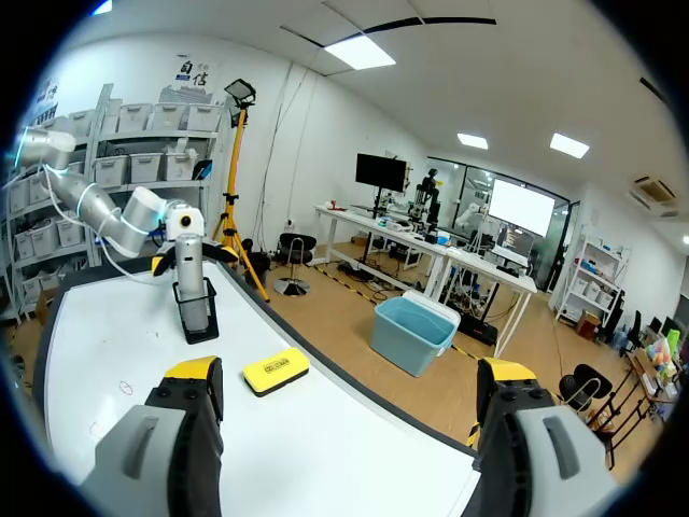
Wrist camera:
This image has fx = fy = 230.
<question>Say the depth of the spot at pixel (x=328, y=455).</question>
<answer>about 0.7 ft</answer>
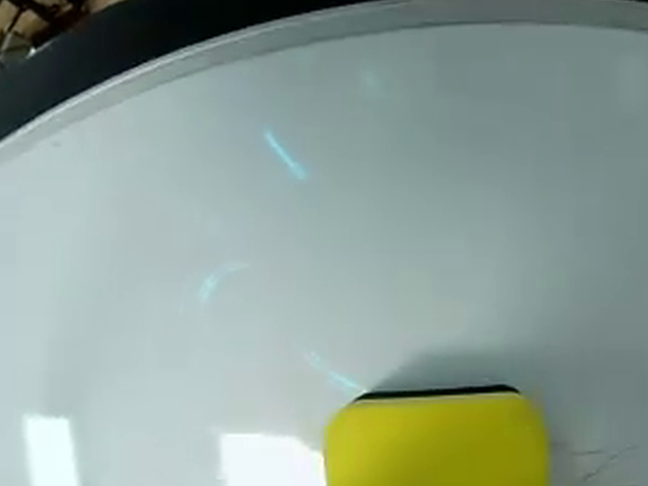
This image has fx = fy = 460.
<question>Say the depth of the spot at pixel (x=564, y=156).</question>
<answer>about 0.4 ft</answer>
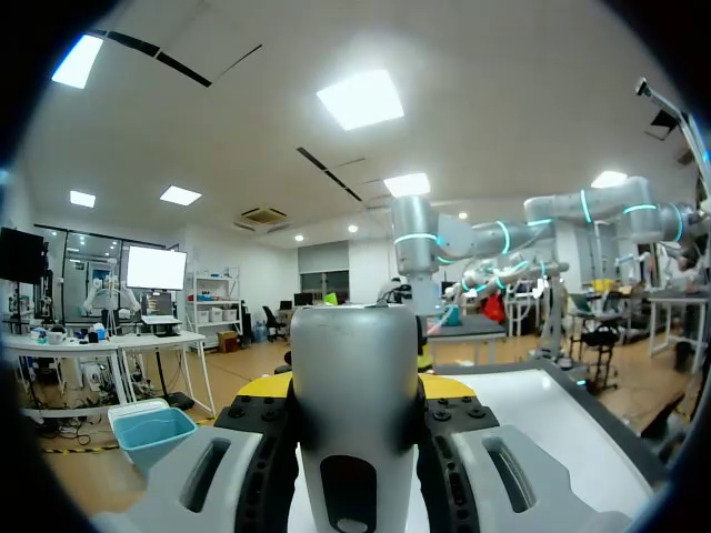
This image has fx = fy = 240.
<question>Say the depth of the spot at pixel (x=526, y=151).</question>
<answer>about 6.8 ft</answer>
